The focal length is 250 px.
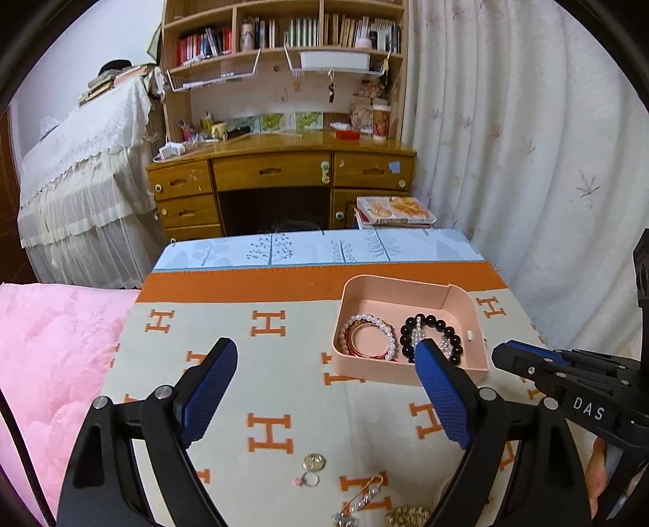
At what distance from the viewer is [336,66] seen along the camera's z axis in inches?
31.70

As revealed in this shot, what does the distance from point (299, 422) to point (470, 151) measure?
2.548 ft

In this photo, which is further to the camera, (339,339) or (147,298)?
(147,298)

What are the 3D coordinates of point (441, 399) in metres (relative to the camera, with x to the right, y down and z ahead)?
(0.046, 0.048, 0.080)

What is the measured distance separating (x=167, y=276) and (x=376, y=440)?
415 millimetres

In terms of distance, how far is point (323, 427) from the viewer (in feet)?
0.72

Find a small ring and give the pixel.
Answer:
[310,480]

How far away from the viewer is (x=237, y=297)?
1.175ft

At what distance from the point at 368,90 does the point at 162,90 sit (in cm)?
105.7

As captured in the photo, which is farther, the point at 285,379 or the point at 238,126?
the point at 238,126

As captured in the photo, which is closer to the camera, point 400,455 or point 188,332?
point 400,455

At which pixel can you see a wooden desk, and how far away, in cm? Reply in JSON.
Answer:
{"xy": [280, 170], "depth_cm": 92.5}

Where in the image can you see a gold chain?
(407, 517)

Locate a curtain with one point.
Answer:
(527, 142)

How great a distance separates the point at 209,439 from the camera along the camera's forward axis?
0.653 feet

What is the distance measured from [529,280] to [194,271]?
0.65m

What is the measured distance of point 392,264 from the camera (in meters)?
0.42

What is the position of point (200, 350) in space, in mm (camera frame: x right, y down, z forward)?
(-158, 98, 284)

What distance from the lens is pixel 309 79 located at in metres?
1.07

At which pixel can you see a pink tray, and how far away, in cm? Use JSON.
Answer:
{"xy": [409, 286], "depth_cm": 32.4}

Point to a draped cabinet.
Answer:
[85,183]

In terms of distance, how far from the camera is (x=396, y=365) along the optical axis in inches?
9.03

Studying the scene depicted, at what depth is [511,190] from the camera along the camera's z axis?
44.7cm
